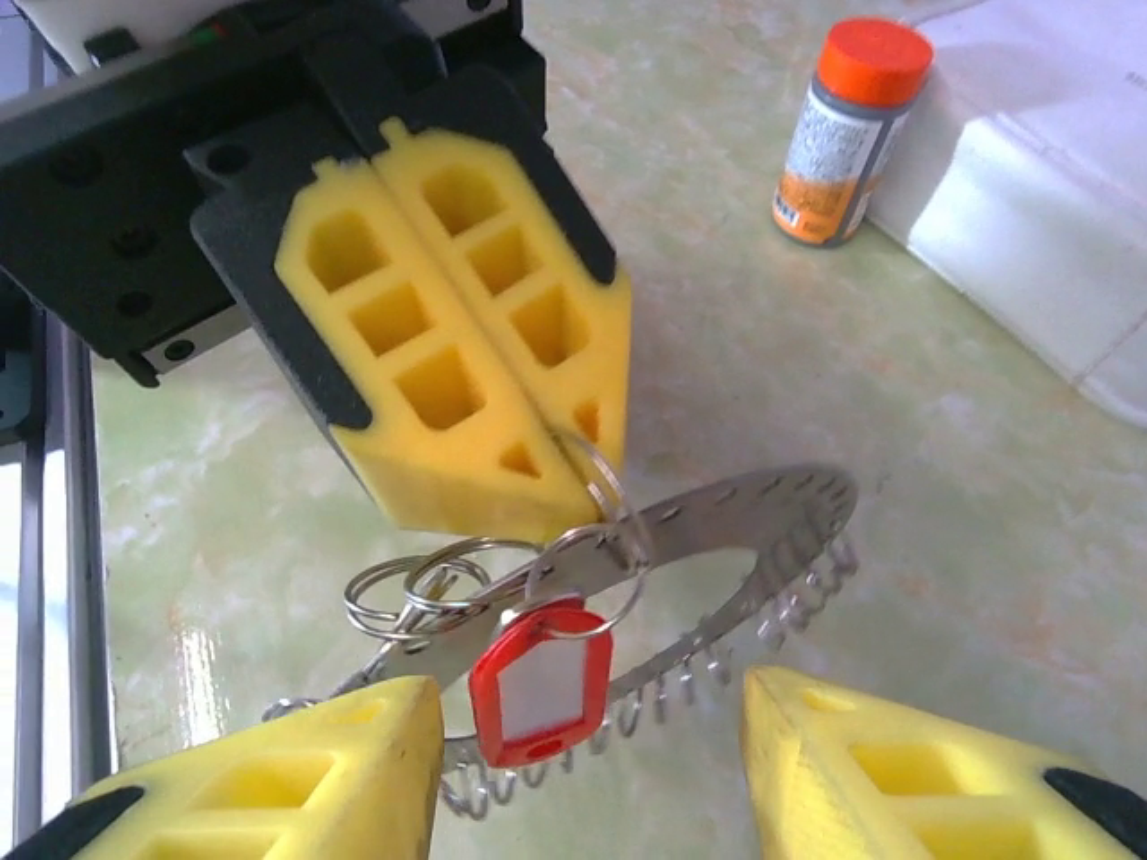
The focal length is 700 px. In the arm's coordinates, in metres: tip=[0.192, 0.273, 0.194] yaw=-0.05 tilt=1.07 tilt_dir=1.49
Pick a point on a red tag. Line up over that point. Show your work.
Red tag: at (538, 683)
Going straight down, the gripper lands at: (585, 746)
Gap right in the image ≈ -0.007 m
Gap up in the image ≈ 0.008 m
Image right, in the arm's axes = (cos(yaw), sin(yaw)) = (cos(-0.05), sin(-0.05)) = (0.999, -0.050)
Image up, in the arm's axes = (-sin(yaw), cos(yaw)) = (0.050, 0.999)
Move = gap right * image right + gap up * image up = -0.007 * (0.999, -0.050) + 0.008 * (0.050, 0.999) = (-0.007, 0.008) m
New position = tip + move = (0.192, 0.273) + (-0.007, 0.008) = (0.185, 0.281) m
Distance to move = sqrt((-0.007)^2 + 0.008^2) = 0.011 m
Already lined up (within 0.02 m)? 0.011 < 0.02, so yes
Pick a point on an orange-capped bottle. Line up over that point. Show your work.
Orange-capped bottle: at (852, 133)
Going straight down, the gripper lands at: (585, 746)
Gap right in the image ≈ 0.142 m
Gap up in the image ≈ 0.301 m
Image right, in the arm's axes = (cos(yaw), sin(yaw)) = (cos(-0.05), sin(-0.05)) = (0.999, -0.050)
Image up, in the arm's axes = (-sin(yaw), cos(yaw)) = (0.050, 0.999)
Move = gap right * image right + gap up * image up = 0.142 * (0.999, -0.050) + 0.301 * (0.050, 0.999) = (0.157, 0.294) m
New position = tip + move = (0.192, 0.273) + (0.157, 0.294) = (0.349, 0.567) m
Distance to move = sqrt(0.157^2 + 0.294^2) = 0.333 m
Already lined up (within 0.02 m)? 0.333 >= 0.02, so no
